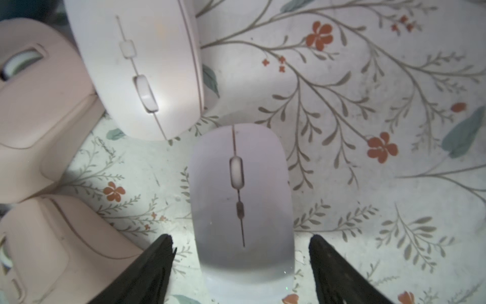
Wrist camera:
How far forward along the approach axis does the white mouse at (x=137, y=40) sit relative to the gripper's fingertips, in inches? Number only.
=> 1.2
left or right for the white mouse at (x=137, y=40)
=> left
